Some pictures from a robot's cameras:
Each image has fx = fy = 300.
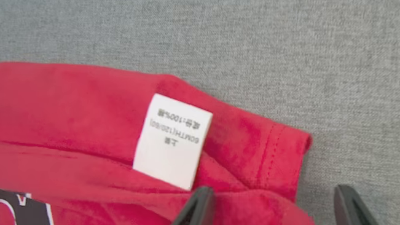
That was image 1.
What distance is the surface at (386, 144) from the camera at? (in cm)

approximately 10.9 centimetres

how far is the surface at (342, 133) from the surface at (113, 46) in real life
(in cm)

approximately 13.4 centimetres

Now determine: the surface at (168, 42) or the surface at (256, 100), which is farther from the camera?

the surface at (168, 42)

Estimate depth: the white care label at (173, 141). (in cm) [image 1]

approximately 12.0 centimetres

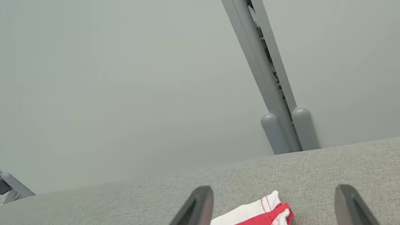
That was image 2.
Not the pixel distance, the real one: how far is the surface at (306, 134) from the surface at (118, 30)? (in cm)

approximately 43.9 centimetres

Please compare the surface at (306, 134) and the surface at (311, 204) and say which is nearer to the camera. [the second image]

the surface at (311, 204)

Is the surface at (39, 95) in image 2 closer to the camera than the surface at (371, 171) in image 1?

no

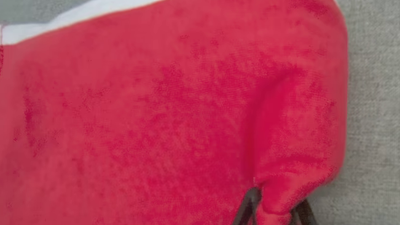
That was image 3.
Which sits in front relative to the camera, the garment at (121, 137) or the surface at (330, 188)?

the surface at (330, 188)

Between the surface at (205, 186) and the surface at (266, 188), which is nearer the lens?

the surface at (266, 188)

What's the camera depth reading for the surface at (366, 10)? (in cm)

approximately 11.3 centimetres

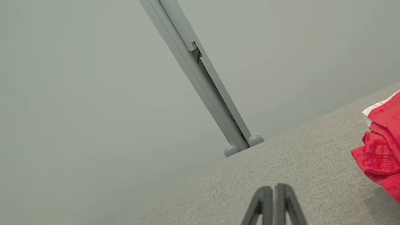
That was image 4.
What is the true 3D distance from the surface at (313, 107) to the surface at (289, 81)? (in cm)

approximately 9.4 centimetres

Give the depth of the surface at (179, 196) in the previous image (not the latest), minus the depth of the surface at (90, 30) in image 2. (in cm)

-59.8 centimetres

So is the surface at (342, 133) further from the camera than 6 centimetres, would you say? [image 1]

yes

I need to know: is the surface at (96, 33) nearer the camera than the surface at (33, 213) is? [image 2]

no

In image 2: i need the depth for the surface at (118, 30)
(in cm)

approximately 68.3 centimetres

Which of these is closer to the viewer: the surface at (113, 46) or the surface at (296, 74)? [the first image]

the surface at (296, 74)

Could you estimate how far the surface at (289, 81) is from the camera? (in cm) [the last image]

approximately 73.1 centimetres

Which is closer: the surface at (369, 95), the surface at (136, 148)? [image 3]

the surface at (369, 95)

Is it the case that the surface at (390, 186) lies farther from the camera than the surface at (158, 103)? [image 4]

no

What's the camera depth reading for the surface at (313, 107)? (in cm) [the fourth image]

approximately 74.4 centimetres

